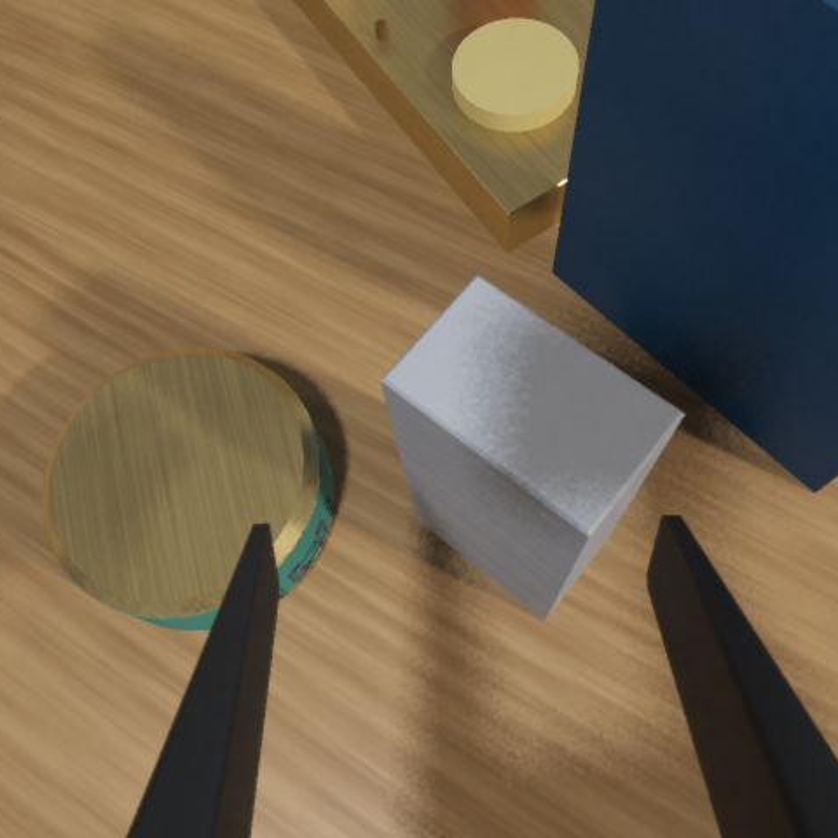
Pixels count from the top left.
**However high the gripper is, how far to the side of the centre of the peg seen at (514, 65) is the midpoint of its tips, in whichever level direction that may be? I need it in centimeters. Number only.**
20

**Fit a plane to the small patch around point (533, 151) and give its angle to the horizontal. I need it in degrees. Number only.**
0

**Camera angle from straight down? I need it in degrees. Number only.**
22

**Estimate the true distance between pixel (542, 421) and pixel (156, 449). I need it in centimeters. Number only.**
13

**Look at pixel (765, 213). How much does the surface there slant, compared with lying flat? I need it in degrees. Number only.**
90

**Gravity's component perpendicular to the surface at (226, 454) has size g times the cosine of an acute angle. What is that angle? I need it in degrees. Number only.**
0

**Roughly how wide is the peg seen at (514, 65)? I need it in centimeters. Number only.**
5

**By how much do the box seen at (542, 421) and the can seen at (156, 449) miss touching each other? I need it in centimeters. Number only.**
3

